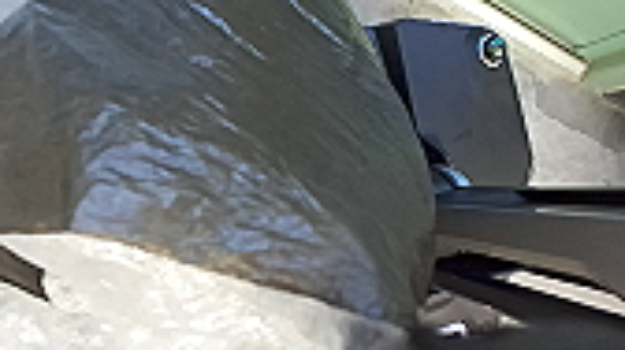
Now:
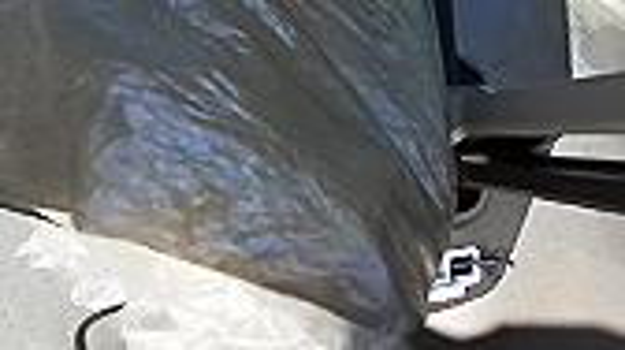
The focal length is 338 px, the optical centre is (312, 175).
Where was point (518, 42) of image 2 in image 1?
[474, 116]
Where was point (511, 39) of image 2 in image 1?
[467, 113]
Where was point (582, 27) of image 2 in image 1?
[534, 82]
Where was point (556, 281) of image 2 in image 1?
hidden
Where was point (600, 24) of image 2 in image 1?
[550, 77]
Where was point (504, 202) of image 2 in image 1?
hidden
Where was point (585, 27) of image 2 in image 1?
[537, 83]
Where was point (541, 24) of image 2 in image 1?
[492, 97]
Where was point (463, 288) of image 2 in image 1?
out of view
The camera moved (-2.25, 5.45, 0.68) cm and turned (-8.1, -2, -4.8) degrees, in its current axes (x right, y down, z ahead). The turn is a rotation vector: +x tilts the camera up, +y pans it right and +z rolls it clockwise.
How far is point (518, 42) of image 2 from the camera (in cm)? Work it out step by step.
In image 1: (474, 116)
Lens distortion: small
Corrected for the turn = (474, 116) rotated by (8.1, 2, 4.8) degrees = (501, 79)
Parallax in y = 79 - 42 = 37 px
Pixels from centre = 79 - 175 = -96 px
Depth = (focal length · move down - pixels from centre · move ahead) / parallax = (338 · 5.45 - (-96) · 0.68) / 37 = (1842.1 - (-65.28)) / 37 = 1907.38 / 37 = 51.6 cm
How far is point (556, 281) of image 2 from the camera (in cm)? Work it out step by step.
In image 1: hidden, so can't triangulate
Estimated depth ≈ 110.3 cm
